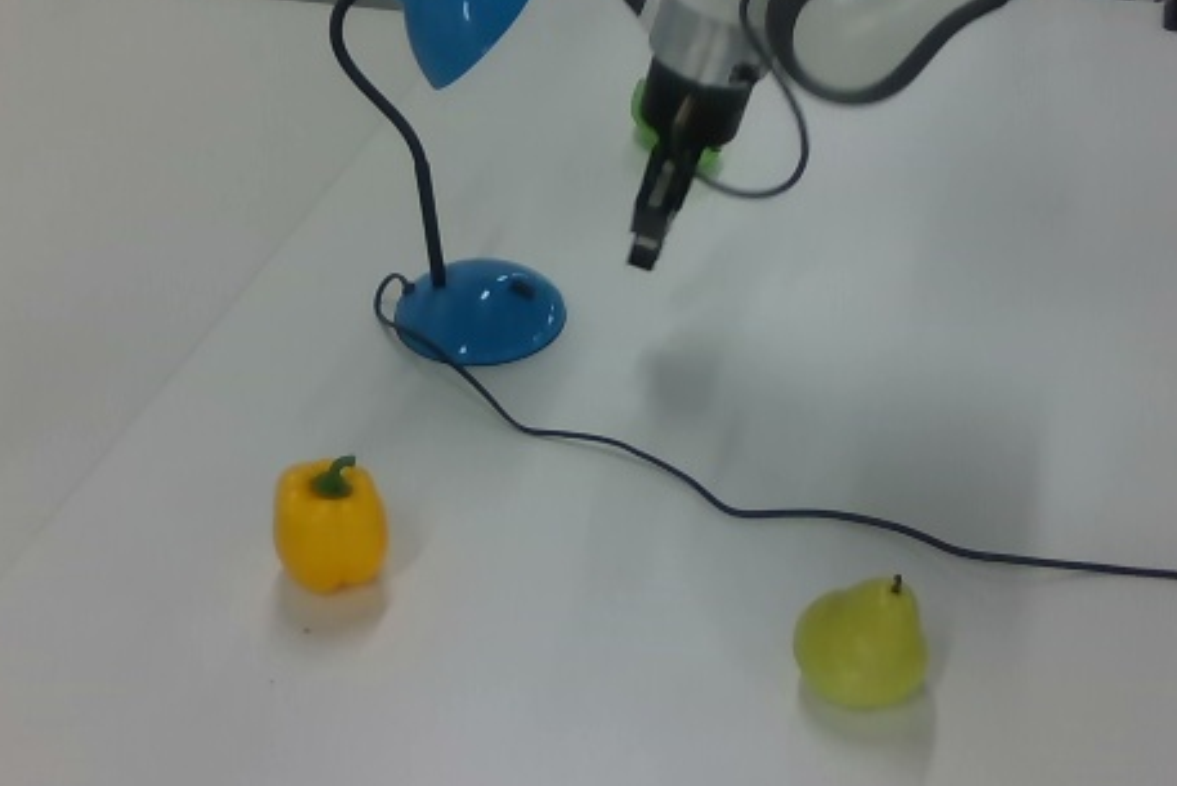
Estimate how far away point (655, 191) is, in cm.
110.9
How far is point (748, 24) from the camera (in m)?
1.034
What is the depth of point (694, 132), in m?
1.094
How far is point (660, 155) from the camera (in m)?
1.111
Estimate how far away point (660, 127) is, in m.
1.101
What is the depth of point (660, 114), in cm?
109.7
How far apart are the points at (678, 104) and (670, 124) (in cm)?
1.7
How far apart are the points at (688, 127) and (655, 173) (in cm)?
4.4
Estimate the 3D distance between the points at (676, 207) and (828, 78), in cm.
23.2
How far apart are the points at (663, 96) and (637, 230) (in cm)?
11.0
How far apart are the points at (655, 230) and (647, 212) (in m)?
0.038
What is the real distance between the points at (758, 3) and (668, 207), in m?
0.156
